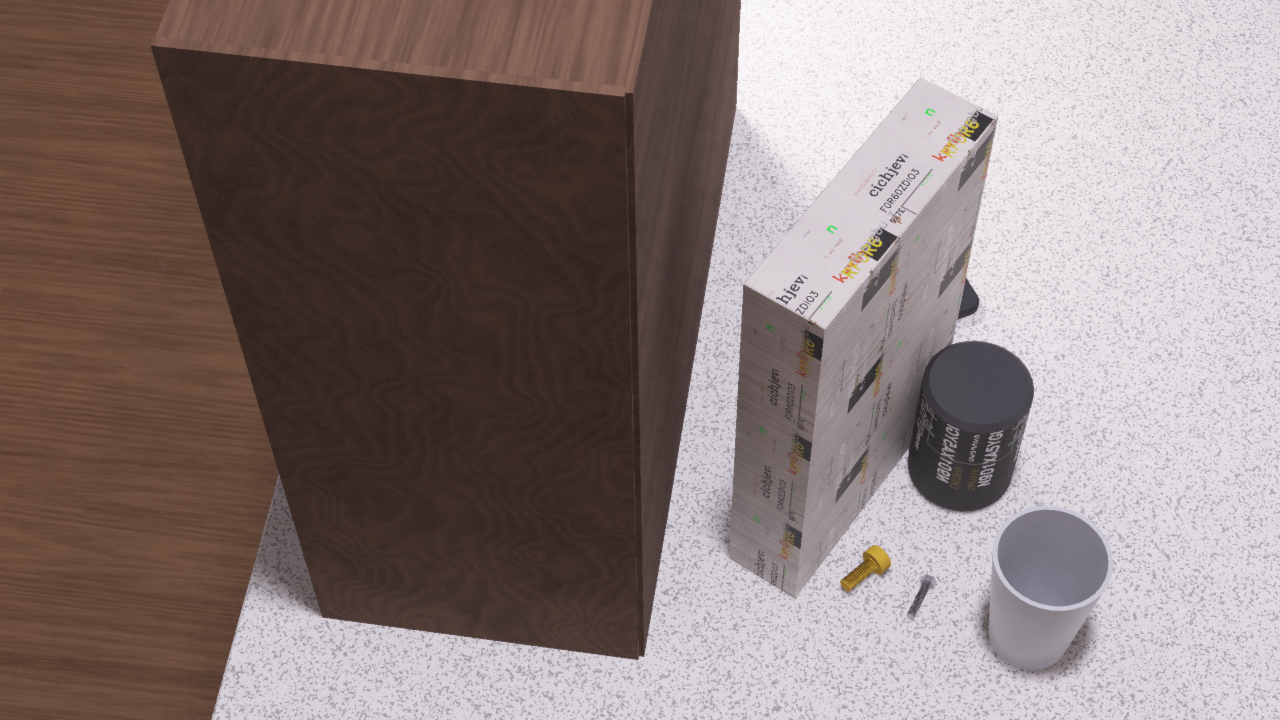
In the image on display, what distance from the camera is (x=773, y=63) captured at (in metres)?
1.667

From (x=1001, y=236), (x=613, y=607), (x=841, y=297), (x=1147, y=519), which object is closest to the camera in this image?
(x=841, y=297)

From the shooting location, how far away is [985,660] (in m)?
1.361

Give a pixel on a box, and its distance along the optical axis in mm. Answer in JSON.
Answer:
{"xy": [852, 331], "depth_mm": 1177}

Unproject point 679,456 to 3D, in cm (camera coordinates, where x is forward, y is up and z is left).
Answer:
(145.4, -6.9, -2.8)

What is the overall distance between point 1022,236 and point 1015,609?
0.380 metres

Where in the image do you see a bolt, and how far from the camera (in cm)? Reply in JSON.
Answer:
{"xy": [921, 594], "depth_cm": 138.1}

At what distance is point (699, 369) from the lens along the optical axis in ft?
4.909

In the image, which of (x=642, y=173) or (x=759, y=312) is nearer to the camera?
(x=642, y=173)

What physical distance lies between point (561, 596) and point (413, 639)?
129mm

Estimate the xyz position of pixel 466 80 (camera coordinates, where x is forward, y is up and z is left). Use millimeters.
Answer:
(910, 125, 77)

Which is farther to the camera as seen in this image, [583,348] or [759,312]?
[759,312]

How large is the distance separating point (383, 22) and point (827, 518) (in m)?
0.551

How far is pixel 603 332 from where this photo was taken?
1.055 meters

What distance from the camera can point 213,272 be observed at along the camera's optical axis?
2371 mm

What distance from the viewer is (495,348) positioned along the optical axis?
108.2cm

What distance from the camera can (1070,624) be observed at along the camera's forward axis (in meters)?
1.288

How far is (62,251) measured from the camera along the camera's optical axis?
94.11 inches

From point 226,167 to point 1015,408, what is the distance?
1.918ft
